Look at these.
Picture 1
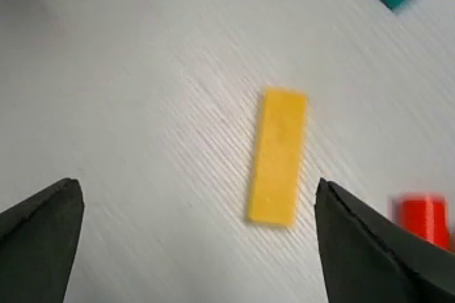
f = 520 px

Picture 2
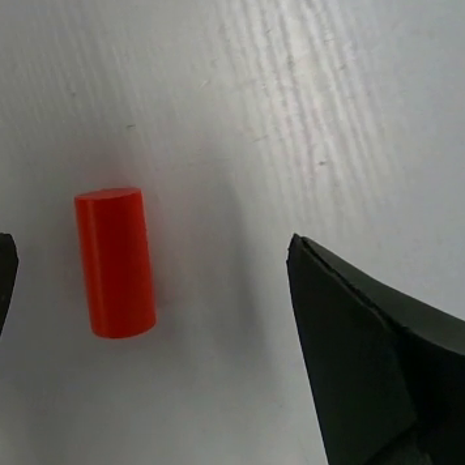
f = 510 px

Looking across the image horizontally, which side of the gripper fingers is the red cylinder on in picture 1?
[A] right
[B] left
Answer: [A] right
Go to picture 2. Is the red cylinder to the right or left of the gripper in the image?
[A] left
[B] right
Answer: [A] left
